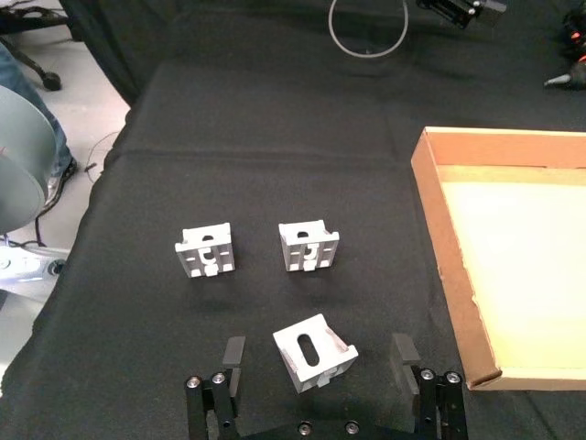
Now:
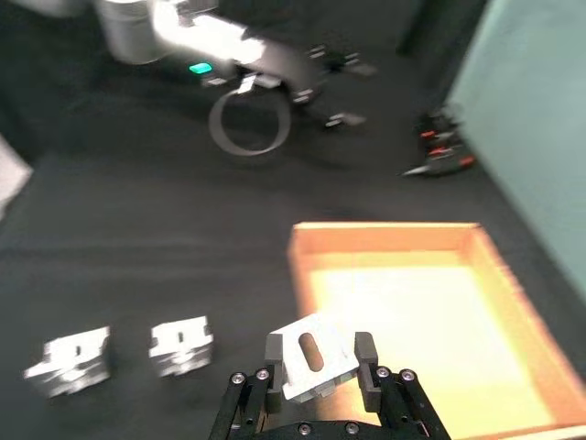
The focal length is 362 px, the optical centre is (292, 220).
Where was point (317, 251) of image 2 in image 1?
[441, 163]
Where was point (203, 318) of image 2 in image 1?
[322, 222]
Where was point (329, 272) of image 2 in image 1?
[455, 186]
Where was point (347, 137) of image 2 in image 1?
[471, 44]
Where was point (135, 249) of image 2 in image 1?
[252, 154]
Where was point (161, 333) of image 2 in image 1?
[284, 231]
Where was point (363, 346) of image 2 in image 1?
on the gripper
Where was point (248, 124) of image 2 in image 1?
[358, 31]
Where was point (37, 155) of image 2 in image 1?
[136, 89]
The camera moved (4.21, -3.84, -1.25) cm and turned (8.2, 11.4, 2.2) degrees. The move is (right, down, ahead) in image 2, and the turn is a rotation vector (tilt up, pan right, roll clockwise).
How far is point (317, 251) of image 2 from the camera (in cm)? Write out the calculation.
Same point in image 1: (441, 163)
Lens distortion: small
Corrected for the turn = (441, 163) rotated by (-8.2, -11.4, -2.2) degrees = (360, 213)
Parallax in x = 360 - 317 = 43 px
Pixels from centre = 360 - 292 = 68 px
Depth = (focal length * move right - pixels from centre * move ahead) / parallax = (362 * 4.21 - 68 * (-1.25)) / 43 = (1524.02 - (-85)) / 43 = 1609.02 / 43 = 37.4 cm
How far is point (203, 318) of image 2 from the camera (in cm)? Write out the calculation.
Same point in image 1: (322, 222)
Lens distortion: small
Corrected for the turn = (322, 222) rotated by (-8.2, -11.4, -2.2) degrees = (251, 275)
Parallax in x = 251 - 203 = 48 px
Pixels from centre = 251 - 292 = -41 px
Depth = (focal length * move right - pixels from centre * move ahead) / parallax = (362 * 4.21 - (-41) * (-1.25)) / 48 = (1524.02 - 51.25) / 48 = 1472.77 / 48 = 30.7 cm
